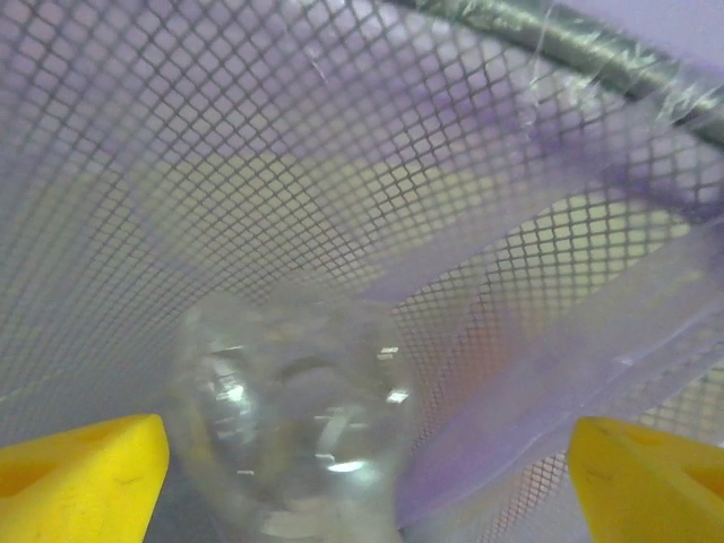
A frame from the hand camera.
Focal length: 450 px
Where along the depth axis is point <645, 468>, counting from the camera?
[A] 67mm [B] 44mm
[A]
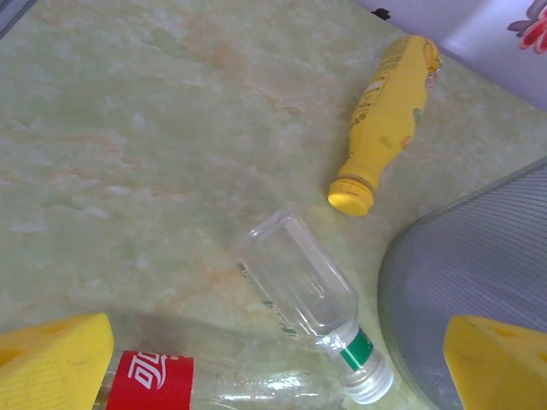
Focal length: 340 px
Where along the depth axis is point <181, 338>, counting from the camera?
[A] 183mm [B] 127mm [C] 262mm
[C]
